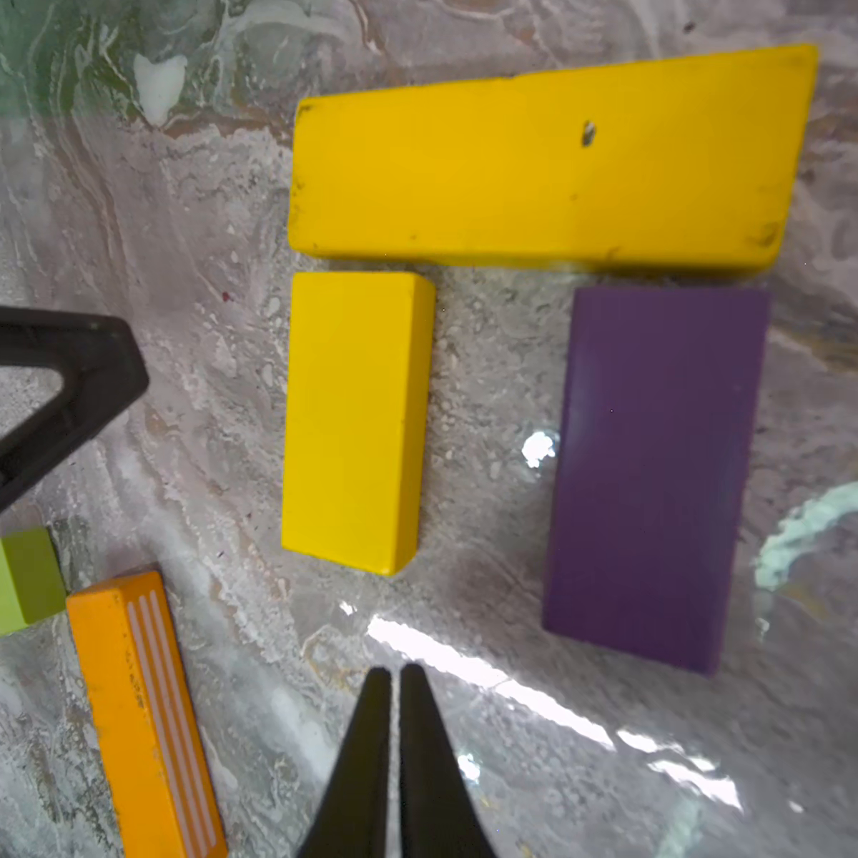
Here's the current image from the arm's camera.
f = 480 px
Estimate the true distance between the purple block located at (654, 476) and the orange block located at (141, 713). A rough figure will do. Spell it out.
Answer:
Six inches
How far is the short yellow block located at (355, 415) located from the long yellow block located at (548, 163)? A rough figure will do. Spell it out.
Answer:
Two inches
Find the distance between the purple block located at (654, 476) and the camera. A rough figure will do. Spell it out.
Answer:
Three inches
